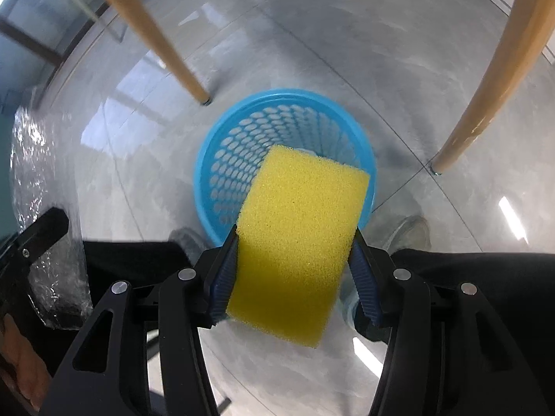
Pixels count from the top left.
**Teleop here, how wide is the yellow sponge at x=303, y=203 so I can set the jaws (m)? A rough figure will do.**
0.05 m

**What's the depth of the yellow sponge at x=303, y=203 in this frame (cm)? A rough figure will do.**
11 cm

